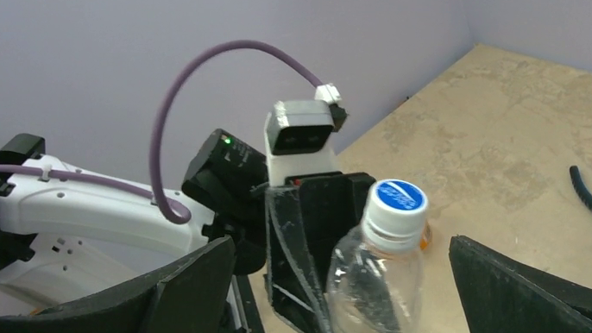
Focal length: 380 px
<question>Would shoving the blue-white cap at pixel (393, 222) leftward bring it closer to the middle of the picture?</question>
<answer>yes</answer>
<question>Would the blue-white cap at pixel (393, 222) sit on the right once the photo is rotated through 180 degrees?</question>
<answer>no</answer>
